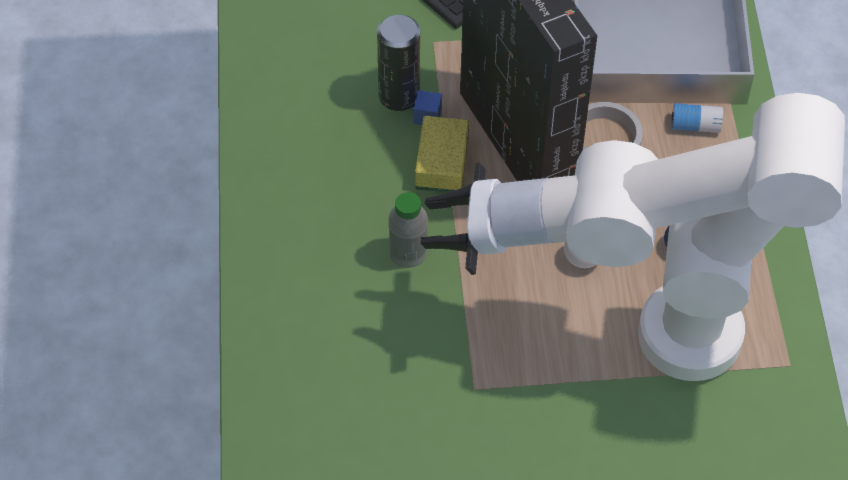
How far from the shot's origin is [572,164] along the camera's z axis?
2213 millimetres

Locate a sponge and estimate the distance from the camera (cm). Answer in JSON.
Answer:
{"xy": [441, 154], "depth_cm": 226.8}

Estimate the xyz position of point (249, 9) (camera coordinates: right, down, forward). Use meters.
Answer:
(-0.232, -0.306, 2.449)

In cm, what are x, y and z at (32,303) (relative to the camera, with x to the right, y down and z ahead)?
(-65.2, 10.6, 307.3)

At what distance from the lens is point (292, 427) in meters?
2.10

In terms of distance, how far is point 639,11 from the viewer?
2445 millimetres

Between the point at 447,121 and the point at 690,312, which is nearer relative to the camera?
the point at 690,312

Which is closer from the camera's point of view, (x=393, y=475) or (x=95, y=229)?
(x=393, y=475)

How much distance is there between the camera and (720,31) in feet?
7.96

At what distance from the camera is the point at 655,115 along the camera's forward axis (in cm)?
235.2

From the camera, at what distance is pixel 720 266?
1.97 meters

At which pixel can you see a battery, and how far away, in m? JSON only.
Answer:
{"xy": [697, 118], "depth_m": 2.313}

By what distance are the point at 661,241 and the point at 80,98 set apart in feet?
4.68

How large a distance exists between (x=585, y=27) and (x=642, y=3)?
44.7 centimetres

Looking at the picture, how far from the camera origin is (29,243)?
3.14 metres

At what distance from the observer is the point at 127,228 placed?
3.16 m

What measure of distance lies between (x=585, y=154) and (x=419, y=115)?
397mm

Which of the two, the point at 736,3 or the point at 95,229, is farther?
the point at 95,229

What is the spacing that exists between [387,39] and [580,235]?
1.446 ft
